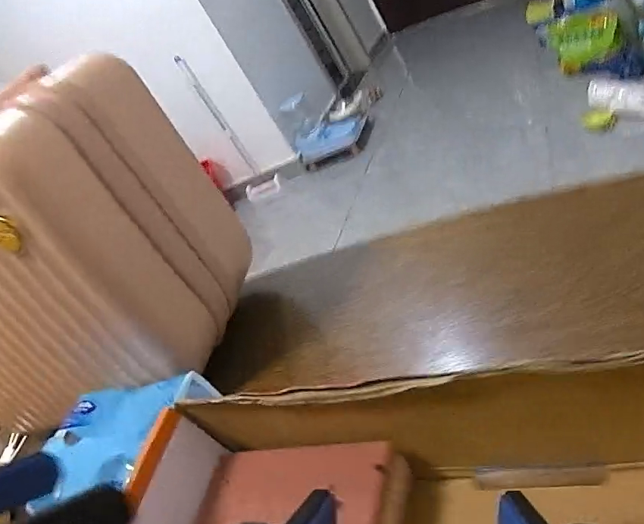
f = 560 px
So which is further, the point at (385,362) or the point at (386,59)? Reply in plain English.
The point at (386,59) is further away.
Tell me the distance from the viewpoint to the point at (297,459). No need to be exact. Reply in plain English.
About 246 mm.
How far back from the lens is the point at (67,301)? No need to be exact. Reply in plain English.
Looks like 336 mm.
